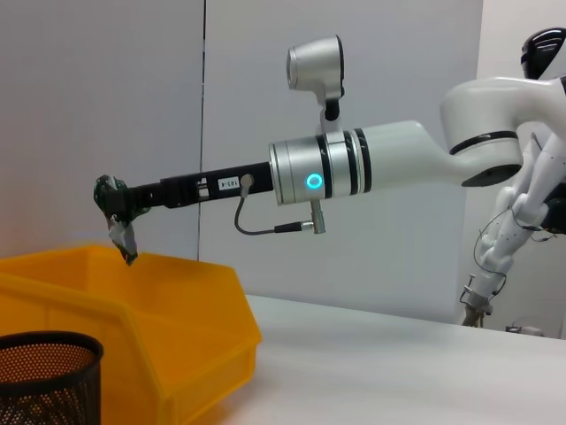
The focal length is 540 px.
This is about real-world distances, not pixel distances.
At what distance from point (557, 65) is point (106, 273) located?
1702mm

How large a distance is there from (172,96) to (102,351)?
49.3cm

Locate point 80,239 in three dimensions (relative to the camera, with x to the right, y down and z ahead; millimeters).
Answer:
(-218, 28, 602)

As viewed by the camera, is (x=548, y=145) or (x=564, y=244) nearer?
(x=548, y=145)

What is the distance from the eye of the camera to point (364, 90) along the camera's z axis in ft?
2.539

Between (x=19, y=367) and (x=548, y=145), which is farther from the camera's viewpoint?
(x=548, y=145)

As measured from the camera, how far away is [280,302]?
82.2cm

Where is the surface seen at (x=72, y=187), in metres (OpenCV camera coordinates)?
(-0.220, -0.030, 0.582)

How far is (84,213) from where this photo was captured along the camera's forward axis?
0.605m

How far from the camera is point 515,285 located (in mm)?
2356

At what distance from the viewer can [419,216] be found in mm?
775

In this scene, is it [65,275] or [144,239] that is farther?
[144,239]

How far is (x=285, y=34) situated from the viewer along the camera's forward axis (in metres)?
0.794

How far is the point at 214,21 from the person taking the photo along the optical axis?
2.691ft

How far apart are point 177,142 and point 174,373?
0.370m

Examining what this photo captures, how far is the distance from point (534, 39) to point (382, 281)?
4.544 ft

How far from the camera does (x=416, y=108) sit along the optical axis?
29.85 inches
